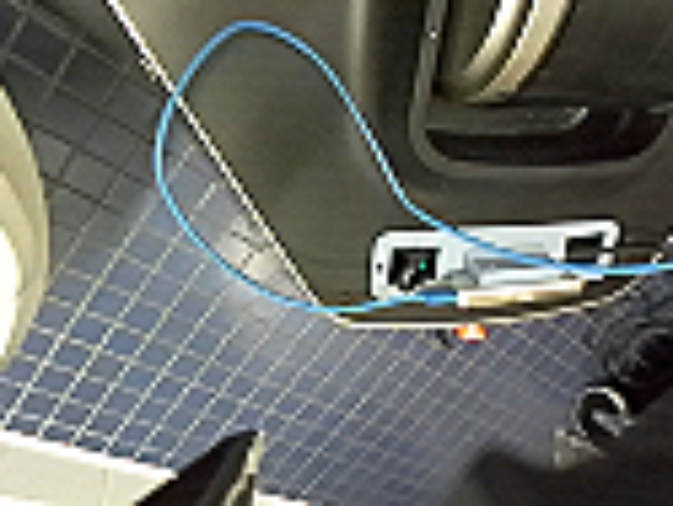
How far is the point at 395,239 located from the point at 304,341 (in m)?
0.49

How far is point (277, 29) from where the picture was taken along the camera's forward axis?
0.888 feet

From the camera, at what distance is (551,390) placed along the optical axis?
3.545ft

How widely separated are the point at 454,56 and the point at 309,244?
14.6 centimetres

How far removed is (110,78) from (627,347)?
1.14 metres

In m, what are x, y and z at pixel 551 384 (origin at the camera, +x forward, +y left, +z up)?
(1.069, -0.477, -0.293)

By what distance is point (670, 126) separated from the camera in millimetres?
356

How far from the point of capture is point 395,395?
93.0 centimetres

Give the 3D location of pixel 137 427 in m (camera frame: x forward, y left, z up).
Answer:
(0.776, 0.327, -0.287)

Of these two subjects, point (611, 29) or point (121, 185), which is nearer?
point (611, 29)

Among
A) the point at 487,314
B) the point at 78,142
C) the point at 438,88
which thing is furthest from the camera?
the point at 78,142

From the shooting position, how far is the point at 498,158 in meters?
0.34

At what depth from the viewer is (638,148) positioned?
1.192 ft

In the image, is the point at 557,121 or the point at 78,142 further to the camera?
the point at 78,142

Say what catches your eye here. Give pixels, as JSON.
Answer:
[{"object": "blue cable", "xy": [164, 169]}]

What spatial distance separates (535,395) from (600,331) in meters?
0.20

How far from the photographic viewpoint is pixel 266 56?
280 millimetres

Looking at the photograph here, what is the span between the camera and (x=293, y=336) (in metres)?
0.79
